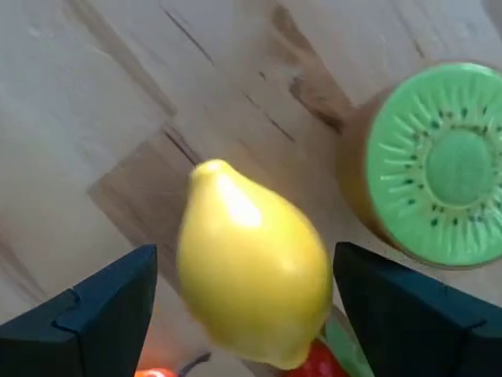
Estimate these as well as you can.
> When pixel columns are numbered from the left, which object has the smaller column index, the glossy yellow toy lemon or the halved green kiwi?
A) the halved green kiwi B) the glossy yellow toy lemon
B
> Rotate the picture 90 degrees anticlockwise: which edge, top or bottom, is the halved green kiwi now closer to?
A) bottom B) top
B
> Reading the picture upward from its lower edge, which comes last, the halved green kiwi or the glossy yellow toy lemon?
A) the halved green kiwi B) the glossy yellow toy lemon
A
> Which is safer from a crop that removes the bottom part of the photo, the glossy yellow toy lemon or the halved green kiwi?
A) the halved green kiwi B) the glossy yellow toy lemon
A
